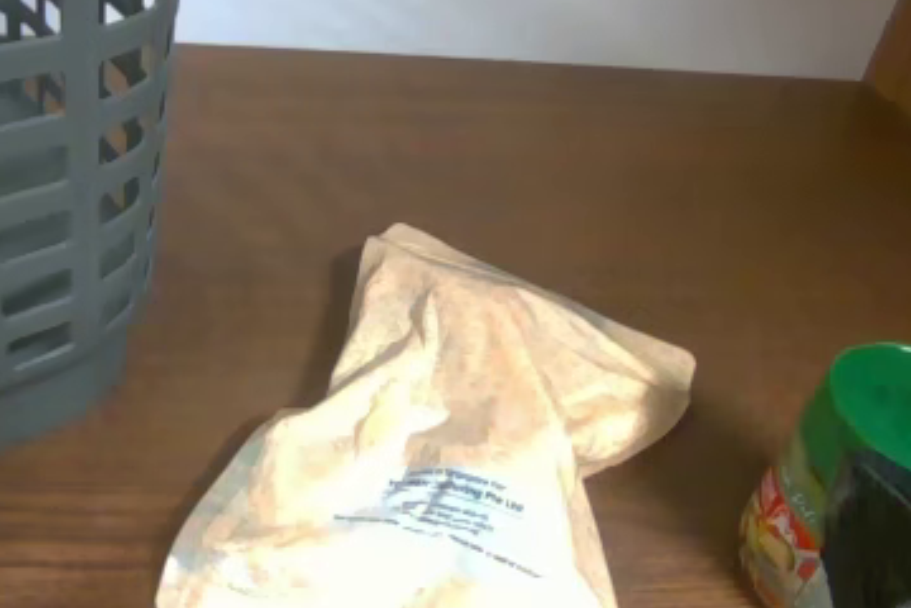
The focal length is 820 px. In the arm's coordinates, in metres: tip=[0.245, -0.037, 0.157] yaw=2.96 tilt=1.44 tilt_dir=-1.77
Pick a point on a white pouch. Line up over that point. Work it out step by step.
White pouch: at (390, 530)
Spot straight below the gripper: below the picture
Offset right in the picture ≈ 0.013 m
Offset up in the picture ≈ 0.095 m
Picture right, in the arm's axes = (cos(yaw), sin(yaw)) = (cos(2.96), sin(2.96)) = (-0.984, 0.181)
Picture up, in the arm's axes = (-sin(yaw), cos(yaw)) = (-0.181, -0.984)
Move = offset right × picture right + offset up × picture up = 0.013 × (-0.984, 0.181) + 0.095 × (-0.181, -0.984) = (-0.030, -0.091) m
Goal = tip + move = (0.245, -0.037) + (-0.030, -0.091) = (0.215, -0.128) m
Distance to move = √((-0.030)² + (-0.091)²) = 0.096 m
Lined up already (within 0.02 m)? 0.096 ≥ 0.02, so no
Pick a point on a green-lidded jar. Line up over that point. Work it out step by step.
Green-lidded jar: at (902, 404)
Spot straight below the gripper: below the picture
Offset right in the picture ≈ 0.164 m
Offset up in the picture ≈ 0.115 m
Picture right, in the arm's axes = (cos(yaw), sin(yaw)) = (cos(2.96), sin(2.96)) = (-0.984, 0.181)
Picture up, in the arm's axes = (-sin(yaw), cos(yaw)) = (-0.181, -0.984)
Move = offset right × picture right + offset up × picture up = 0.164 × (-0.984, 0.181) + 0.115 × (-0.181, -0.984) = (-0.182, -0.083) m
Goal = tip + move = (0.245, -0.037) + (-0.182, -0.083) = (0.063, -0.120) m
Distance to move = √((-0.182)² + (-0.083)²) = 0.200 m
Lined up already (within 0.02 m)? 0.200 ≥ 0.02, so no
